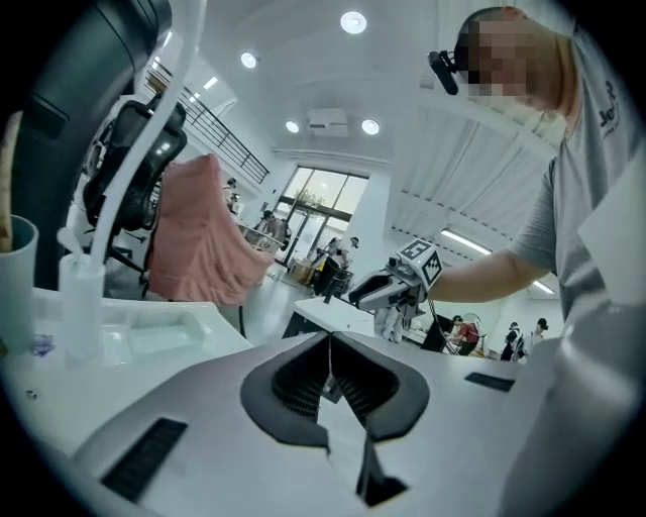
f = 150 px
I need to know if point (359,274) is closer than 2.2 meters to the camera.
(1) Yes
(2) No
2
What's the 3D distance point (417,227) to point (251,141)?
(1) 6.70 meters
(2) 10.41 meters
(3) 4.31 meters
1
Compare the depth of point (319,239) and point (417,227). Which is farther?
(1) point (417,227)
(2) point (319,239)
2
